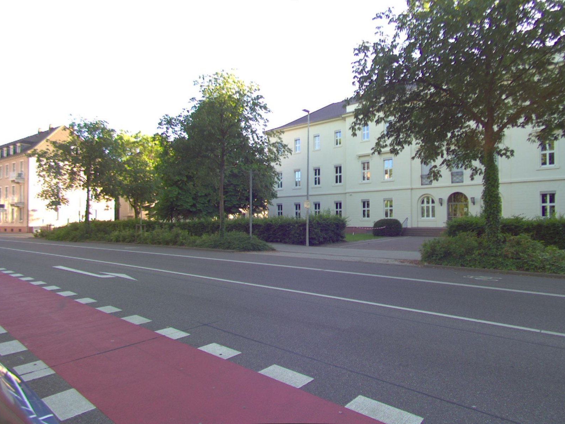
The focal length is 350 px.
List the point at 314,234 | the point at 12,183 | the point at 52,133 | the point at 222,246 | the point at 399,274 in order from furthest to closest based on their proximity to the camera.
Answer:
the point at 52,133
the point at 12,183
the point at 314,234
the point at 222,246
the point at 399,274

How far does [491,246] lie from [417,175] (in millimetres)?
23324

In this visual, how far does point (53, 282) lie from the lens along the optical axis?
8780mm

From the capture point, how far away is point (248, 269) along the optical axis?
428 inches

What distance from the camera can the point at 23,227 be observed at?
5296 cm

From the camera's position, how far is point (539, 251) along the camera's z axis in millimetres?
10675

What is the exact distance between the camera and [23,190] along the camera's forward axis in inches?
2104

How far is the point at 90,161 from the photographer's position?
3079cm

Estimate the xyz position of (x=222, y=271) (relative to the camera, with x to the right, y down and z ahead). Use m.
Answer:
(-1.79, 1.74, 10.70)

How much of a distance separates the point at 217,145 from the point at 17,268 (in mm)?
10620

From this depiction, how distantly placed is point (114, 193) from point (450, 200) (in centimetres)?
3029

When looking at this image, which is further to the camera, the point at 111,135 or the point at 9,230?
the point at 9,230

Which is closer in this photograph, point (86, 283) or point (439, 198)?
point (86, 283)

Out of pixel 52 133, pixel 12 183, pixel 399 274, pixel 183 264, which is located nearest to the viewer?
pixel 399 274

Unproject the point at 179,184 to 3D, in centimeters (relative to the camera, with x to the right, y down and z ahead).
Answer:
(-969, -251, 3376)

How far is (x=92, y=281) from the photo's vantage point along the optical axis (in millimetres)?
8830

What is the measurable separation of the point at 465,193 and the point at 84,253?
2910 centimetres

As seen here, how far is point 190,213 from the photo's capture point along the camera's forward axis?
126 feet

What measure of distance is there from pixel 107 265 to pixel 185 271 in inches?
132

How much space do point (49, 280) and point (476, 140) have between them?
47.4 ft

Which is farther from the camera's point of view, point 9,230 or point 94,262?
point 9,230

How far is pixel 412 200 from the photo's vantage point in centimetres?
3377

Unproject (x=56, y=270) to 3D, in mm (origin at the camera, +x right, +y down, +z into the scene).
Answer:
(-6831, 1732, 10954)
